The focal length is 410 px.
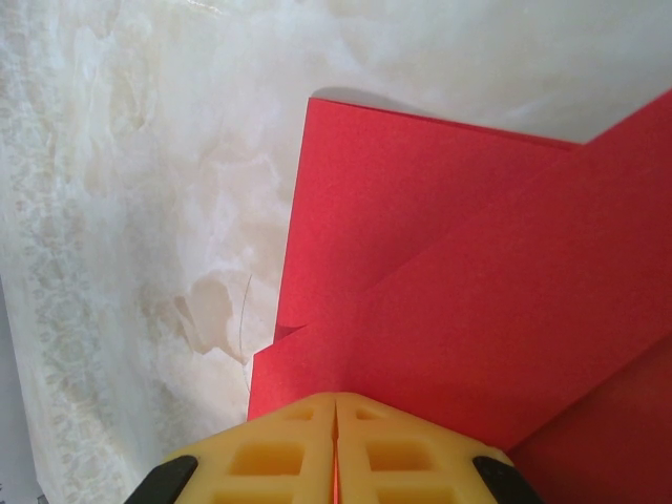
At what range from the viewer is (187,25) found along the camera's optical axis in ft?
0.391

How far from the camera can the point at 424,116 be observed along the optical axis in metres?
0.071

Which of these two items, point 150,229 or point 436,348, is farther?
point 150,229

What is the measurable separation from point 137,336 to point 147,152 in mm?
85

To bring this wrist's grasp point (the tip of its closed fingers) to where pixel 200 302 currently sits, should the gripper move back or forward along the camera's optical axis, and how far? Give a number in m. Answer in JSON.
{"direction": "forward", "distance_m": 0.045}

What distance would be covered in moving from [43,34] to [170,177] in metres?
0.160

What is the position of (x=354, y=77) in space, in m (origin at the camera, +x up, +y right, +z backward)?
(0.035, 0.003, -0.080)

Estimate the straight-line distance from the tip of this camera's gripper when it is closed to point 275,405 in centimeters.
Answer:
2.4

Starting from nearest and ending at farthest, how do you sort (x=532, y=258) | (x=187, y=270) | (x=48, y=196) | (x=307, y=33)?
1. (x=532, y=258)
2. (x=307, y=33)
3. (x=187, y=270)
4. (x=48, y=196)

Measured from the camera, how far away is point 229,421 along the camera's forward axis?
0.136 m

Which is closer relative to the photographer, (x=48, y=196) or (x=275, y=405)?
(x=275, y=405)

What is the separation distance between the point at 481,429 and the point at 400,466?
0.050ft

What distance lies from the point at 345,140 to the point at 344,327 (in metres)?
0.039

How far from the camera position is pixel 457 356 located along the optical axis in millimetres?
70

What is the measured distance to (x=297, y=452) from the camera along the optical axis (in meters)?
0.069

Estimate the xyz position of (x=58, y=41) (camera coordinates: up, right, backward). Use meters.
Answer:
(0.108, -0.140, -0.206)

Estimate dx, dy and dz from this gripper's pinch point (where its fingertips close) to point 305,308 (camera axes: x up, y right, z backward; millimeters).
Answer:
(23, -8, -5)

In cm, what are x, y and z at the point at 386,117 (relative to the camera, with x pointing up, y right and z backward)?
(2.5, 0.9, -7.5)

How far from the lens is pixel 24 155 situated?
0.300 meters

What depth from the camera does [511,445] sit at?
6.6cm

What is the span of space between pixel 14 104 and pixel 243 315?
302mm

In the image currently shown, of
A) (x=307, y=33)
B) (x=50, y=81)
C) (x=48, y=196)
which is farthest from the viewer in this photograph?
(x=48, y=196)

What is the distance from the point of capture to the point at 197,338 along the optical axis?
0.143 meters

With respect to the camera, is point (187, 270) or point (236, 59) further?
point (187, 270)

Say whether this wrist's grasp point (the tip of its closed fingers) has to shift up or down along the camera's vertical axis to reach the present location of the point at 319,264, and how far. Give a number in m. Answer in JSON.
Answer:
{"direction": "up", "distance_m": 0.034}

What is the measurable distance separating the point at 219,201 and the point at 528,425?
0.095 meters

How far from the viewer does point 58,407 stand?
0.350 metres
